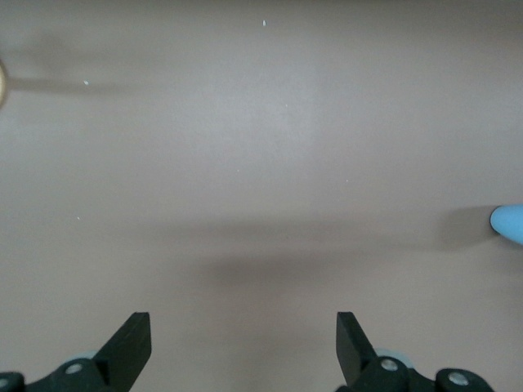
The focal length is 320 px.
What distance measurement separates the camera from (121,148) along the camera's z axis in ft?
1.88

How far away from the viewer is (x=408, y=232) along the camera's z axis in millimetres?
601

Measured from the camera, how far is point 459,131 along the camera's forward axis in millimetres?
574

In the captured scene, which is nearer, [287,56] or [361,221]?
[287,56]

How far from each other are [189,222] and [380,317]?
41.8 cm

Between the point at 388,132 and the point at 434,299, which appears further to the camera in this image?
the point at 434,299

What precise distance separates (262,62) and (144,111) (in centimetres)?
22.5

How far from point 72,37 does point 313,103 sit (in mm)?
433

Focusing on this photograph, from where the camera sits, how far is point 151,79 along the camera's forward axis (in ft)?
1.82

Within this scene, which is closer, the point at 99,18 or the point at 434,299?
the point at 99,18

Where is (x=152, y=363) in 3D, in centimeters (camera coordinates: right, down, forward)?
(-22.5, 33.0, 63.3)

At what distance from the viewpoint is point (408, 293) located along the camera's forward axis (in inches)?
24.34

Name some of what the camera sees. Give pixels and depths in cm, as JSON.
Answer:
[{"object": "blue cup", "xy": [510, 222], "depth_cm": 54.9}]

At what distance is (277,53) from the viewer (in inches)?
21.67

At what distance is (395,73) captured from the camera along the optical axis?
21.97 inches

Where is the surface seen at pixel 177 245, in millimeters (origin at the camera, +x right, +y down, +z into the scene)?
(-163, 87, 599)

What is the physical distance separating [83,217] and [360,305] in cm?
55.7

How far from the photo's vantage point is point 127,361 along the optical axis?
12.8 centimetres
